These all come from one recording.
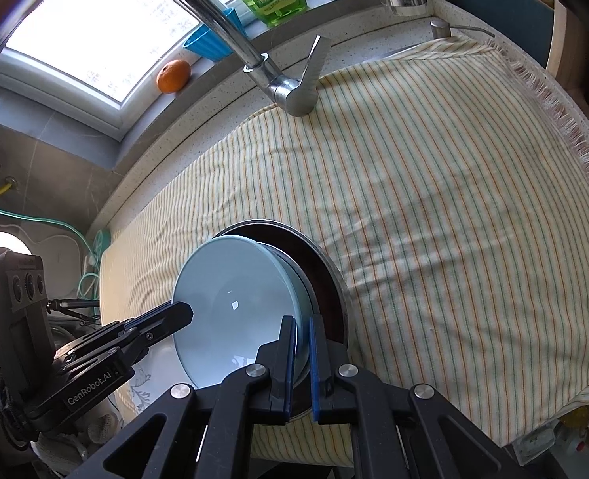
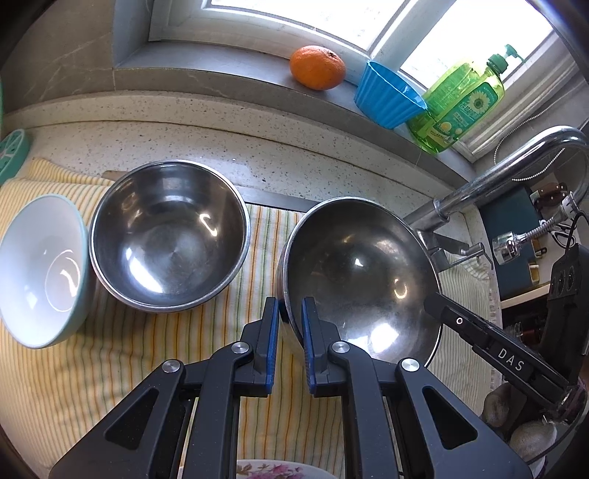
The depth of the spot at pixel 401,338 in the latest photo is sixteen centimetres.
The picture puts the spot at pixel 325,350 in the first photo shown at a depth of nine centimetres.
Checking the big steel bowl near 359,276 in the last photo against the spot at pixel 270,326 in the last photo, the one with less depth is the spot at pixel 270,326 in the last photo.
